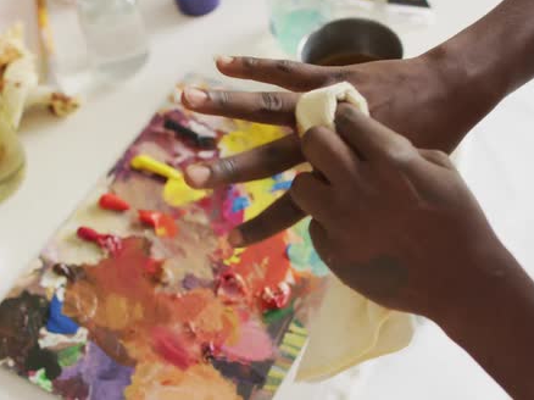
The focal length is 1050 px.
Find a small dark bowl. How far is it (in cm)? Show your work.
Location: (350, 43)
Endpoints: (300, 46), (400, 40)
Apparent size = √((400 − 300)² + (46 − 40)²) = 100 px
True size ≈ 7.8 cm
Depth = focal length × true size ÷ apparent size = 1050 × 7.8 ÷ 100 = 81.9 cm
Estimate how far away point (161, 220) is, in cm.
80.7
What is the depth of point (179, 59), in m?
0.901
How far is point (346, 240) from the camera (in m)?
0.616
